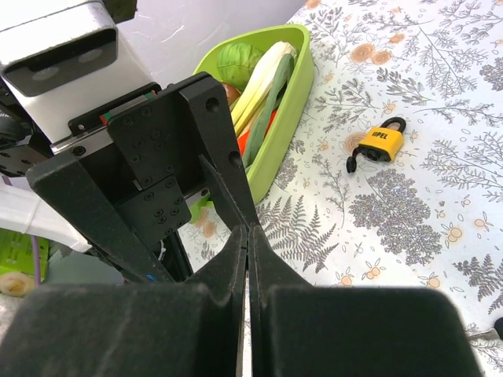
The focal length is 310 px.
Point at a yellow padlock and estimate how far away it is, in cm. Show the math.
Pixel: (380, 144)
Endpoints: (368, 132), (385, 162)
Size in the image = √((385 − 368)² + (162 − 132)²) = 34 px
Real size ≈ 4.7 cm
Distance = focal length × real size ÷ size in the image = 310 × 4.7 ÷ 34 = 42.9 cm
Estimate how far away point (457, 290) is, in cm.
31.2
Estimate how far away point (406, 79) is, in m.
0.449
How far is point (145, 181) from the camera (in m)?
0.175
